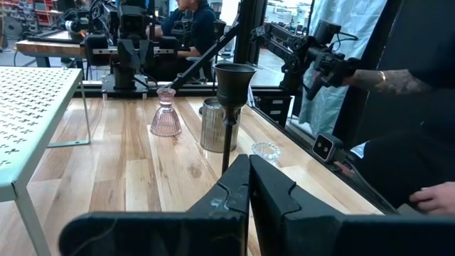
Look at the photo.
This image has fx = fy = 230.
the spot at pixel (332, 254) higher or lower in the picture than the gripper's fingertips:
lower
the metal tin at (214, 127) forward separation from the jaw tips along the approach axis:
33.1 cm
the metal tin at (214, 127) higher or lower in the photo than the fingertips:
higher
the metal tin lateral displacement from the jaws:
4.0 cm left
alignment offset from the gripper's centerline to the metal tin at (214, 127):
4.0 cm left and 9.3 cm down
